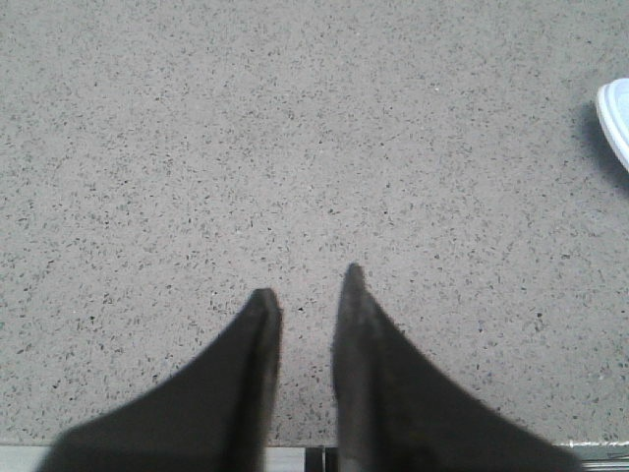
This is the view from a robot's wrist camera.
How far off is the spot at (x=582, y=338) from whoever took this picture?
0.254 metres

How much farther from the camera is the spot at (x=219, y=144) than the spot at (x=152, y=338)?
0.066 metres

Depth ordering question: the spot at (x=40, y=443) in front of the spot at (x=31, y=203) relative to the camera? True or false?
True

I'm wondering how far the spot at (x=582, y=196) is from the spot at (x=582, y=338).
0.091 metres

